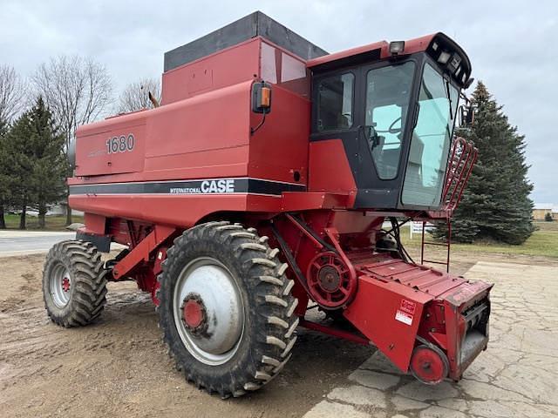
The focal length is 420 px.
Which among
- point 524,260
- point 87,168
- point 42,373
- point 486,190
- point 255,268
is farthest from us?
point 486,190

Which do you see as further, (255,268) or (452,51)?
(452,51)

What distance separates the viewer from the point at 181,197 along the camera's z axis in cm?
441

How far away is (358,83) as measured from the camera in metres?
4.11

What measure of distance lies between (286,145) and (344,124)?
0.63 m

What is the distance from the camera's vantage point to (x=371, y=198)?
13.2 ft

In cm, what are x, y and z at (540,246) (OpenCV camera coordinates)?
(1134, 160, 1823)

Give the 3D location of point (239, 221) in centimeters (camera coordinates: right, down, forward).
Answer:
(-41, 13, 430)

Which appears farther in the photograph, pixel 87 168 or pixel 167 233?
pixel 87 168

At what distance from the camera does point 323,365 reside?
4262 mm

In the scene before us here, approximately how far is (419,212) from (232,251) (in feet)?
8.04

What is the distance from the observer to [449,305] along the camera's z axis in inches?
126

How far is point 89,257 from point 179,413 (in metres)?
3.01

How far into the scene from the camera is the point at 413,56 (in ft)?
12.6

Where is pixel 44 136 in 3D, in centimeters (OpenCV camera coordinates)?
(-1489, -461, 2670)

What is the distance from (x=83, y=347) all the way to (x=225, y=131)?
9.42ft

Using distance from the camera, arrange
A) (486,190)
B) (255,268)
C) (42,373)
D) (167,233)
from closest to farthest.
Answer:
(255,268), (42,373), (167,233), (486,190)

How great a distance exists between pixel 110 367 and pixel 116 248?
7830 mm

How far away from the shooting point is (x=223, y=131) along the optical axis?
4.08 metres

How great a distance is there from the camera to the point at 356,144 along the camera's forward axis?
13.5 ft

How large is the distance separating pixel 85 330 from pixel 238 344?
281cm

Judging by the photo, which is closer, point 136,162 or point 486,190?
point 136,162

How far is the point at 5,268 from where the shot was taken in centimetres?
905
